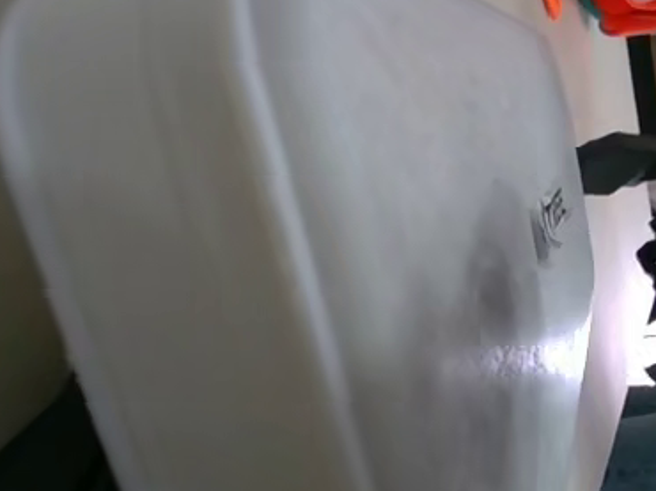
<question>what is distance of point x=114, y=396 to the camera
Answer in millimeters. Answer in a sentence.</question>
<answer>Its depth is about 65 mm.</answer>
<question>Can you tell if point x=130, y=488 is more than 200 mm away from the camera?</question>
<answer>No.</answer>
<question>distance camera point x=307, y=144
Answer in millimeters. Tell me briefly.</question>
<answer>Around 64 mm.</answer>
<question>how far is point x=114, y=396 from point x=389, y=334 in real life
Answer in millimeters. Tell me briefly.</question>
<answer>~25 mm</answer>
<question>What's the depth of point x=389, y=334 in this frame (millimeters)? Tell me briefly.</question>
<answer>68 mm or so.</answer>
